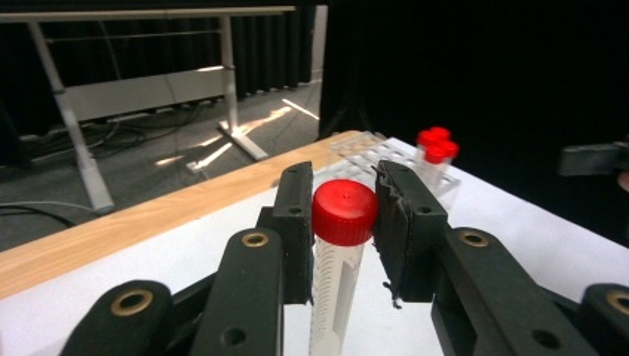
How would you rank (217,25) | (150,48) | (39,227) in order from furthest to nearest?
(217,25) > (150,48) > (39,227)

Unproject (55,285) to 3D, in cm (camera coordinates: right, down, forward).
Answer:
(-25.2, 10.4, 31.1)

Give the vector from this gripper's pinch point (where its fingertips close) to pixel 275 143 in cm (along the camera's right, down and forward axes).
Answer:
(-23.5, -21.2, 173.6)

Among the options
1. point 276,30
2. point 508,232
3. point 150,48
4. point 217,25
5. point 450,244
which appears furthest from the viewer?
point 276,30

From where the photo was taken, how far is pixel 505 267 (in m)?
0.061

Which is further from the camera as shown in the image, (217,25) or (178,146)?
(217,25)

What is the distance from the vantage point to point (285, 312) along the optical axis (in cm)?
30.7

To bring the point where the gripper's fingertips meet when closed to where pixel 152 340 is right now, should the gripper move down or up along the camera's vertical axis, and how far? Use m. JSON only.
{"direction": "down", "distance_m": 0.018}

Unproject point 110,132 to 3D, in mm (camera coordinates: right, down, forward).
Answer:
(-1139, -257, 1788)

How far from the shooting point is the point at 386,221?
0.087 m

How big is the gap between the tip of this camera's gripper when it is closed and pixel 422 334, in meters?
0.246

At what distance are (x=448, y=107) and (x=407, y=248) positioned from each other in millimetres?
1212

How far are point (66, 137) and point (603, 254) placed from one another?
222.4 centimetres

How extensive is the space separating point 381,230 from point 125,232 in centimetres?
40.8

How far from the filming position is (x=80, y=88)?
1.354m

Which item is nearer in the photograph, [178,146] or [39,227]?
[39,227]

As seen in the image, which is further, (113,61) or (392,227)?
(113,61)

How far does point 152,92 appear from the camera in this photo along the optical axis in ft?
5.066

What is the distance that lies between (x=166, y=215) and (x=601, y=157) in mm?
477

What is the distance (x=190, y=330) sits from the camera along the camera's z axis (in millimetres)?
63

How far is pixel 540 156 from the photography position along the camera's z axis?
924 millimetres

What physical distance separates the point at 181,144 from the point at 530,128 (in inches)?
62.79

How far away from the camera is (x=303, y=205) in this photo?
79mm

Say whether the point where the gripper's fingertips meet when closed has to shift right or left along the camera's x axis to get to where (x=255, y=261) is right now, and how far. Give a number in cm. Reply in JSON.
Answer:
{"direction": "left", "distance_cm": 2.1}

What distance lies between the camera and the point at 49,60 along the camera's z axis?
1.206 metres

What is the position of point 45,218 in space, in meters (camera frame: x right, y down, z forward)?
(-1.049, 0.156, 1.245)

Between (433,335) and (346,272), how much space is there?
24.9cm
